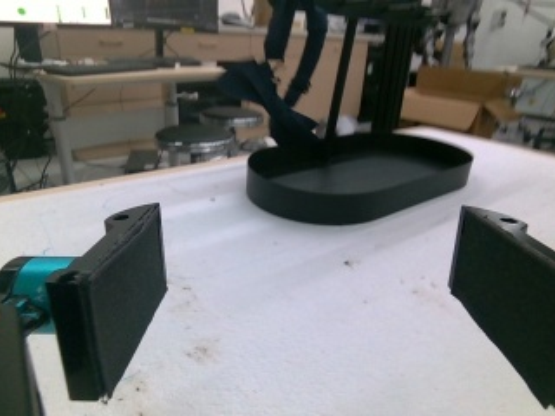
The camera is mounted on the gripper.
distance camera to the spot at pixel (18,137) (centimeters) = 231.9
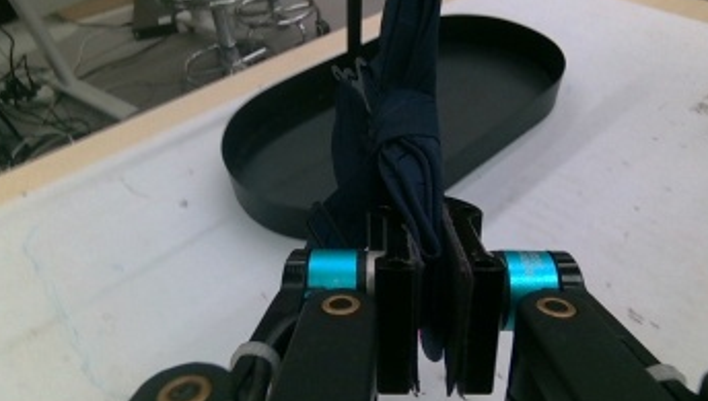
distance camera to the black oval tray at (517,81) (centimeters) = 39.1
